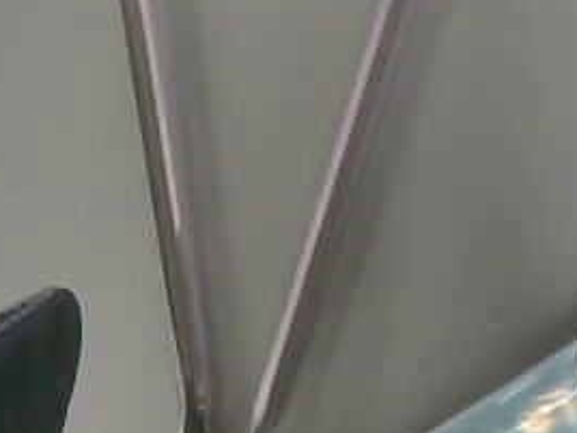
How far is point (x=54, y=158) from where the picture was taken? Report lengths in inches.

Roughly 11.9in.

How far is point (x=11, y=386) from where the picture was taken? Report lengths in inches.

Roughly 4.8in.

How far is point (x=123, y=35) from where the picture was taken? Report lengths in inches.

Roughly 11.9in.

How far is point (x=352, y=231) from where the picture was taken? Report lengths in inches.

Roughly 10.6in.

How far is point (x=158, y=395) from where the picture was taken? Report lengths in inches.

Roughly 11.0in.

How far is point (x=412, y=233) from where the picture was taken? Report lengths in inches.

Roughly 10.4in.

